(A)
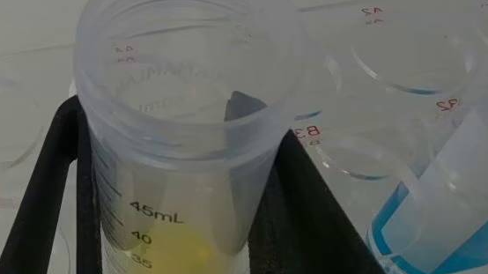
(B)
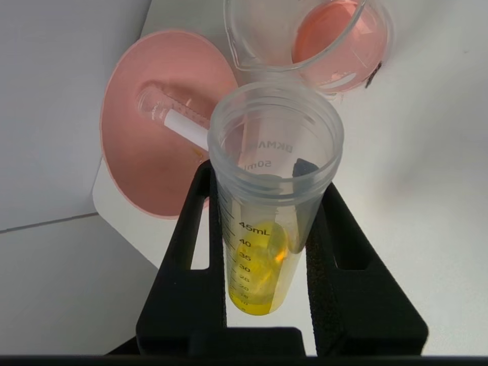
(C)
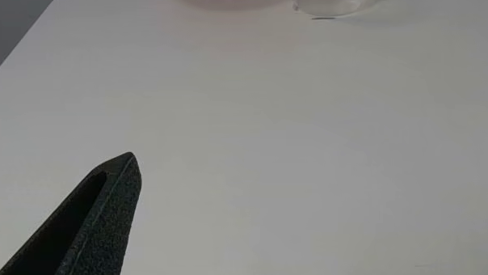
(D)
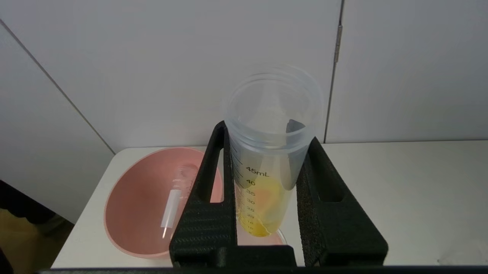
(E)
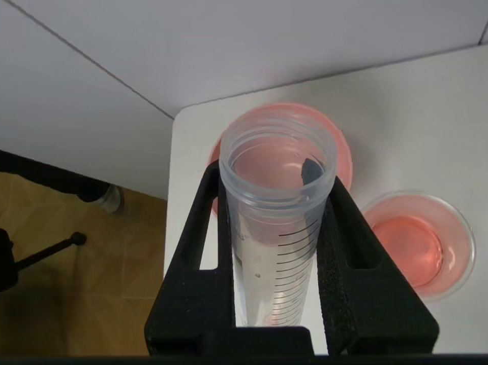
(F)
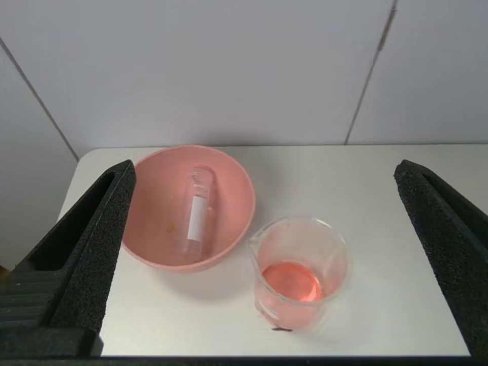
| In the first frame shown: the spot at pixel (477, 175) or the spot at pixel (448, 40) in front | The spot at pixel (477, 175) |
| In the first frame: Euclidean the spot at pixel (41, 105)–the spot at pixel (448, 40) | 18.4 centimeters |
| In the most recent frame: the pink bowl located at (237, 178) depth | 37.3 centimeters |
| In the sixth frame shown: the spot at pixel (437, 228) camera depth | 9.4 centimeters |
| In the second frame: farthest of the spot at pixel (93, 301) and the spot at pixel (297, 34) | The spot at pixel (93, 301) |
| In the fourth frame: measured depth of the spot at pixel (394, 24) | 26.1 centimeters |
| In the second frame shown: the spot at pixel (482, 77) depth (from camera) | 22.3 centimeters |
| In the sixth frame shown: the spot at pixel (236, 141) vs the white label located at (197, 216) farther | The spot at pixel (236, 141) |
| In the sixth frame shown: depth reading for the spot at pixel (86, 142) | 46.5 centimeters |
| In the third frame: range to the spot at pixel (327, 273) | 25.7 centimeters |
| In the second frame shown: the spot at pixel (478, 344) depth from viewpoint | 24.1 centimeters |
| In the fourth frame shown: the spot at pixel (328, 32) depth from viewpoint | 27.5 centimeters |
